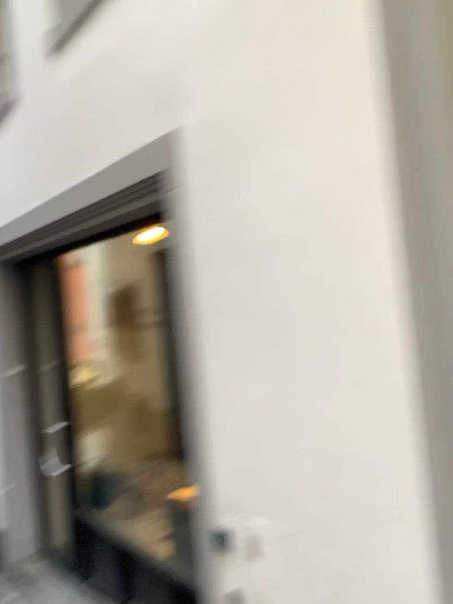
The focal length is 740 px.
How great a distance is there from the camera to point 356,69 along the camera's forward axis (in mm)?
1899

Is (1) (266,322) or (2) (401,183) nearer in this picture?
(2) (401,183)

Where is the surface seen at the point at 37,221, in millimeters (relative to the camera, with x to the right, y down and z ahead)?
(-1112, -472, 4375)

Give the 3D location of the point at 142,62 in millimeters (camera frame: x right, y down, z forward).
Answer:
(-342, -964, 2941)

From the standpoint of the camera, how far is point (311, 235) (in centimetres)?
212

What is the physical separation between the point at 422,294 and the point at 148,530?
3.22 m

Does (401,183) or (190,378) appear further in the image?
(190,378)

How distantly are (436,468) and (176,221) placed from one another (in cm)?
137

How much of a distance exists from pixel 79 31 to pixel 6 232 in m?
1.70

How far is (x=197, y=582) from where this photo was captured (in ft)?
9.66

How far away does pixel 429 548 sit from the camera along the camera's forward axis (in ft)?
6.09

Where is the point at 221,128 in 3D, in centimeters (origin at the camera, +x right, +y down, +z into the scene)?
(-2, -58, 246)

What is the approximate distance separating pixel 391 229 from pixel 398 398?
430 mm

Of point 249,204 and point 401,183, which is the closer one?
point 401,183

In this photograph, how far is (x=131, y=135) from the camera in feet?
10.1

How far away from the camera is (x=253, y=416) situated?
97.6 inches

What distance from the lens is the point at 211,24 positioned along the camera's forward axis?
8.05ft

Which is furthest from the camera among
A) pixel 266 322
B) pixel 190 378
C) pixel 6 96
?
pixel 6 96

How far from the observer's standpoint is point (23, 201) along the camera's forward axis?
4.49 m

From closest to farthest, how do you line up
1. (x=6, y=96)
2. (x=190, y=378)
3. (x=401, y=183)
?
(x=401, y=183) < (x=190, y=378) < (x=6, y=96)

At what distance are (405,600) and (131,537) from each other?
2915mm

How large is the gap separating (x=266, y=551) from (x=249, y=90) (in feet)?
4.88

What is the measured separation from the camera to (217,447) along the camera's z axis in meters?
2.70
